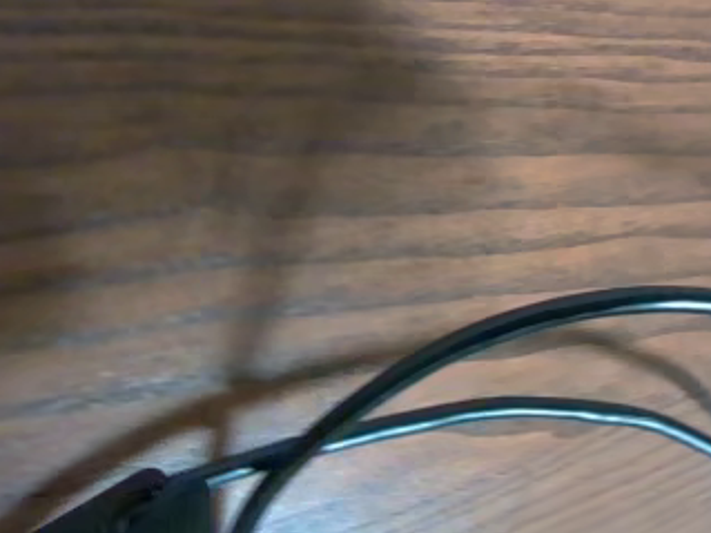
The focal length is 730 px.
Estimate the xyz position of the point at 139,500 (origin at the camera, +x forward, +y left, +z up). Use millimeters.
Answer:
(93, 25, -28)

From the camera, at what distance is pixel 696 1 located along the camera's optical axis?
0.184 m

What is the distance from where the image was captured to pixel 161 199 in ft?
0.456

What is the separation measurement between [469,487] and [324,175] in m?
0.077

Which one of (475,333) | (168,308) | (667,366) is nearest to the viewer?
(168,308)

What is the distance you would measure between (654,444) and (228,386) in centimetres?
11.4

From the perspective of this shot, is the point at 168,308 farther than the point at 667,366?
No

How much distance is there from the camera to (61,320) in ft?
0.440

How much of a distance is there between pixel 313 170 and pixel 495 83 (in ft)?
0.158

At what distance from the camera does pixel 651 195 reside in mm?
181

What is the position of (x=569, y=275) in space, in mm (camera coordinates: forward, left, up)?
(172, -53, -2)

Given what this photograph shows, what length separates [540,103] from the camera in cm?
16.7

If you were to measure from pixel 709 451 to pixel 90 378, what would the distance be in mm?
159

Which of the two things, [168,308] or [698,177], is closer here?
[168,308]

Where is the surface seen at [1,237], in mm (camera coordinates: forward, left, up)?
(131, 57, 5)

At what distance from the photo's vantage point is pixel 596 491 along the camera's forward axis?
0.178m

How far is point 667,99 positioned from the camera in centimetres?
18.2

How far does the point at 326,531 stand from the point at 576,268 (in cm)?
8.3

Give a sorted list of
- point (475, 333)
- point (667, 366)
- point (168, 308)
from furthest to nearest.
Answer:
point (667, 366)
point (475, 333)
point (168, 308)

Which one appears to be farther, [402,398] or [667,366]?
[667,366]

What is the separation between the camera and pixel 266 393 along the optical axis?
14.7 cm

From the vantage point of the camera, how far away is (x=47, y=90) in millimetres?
132

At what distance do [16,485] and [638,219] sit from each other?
14.6cm
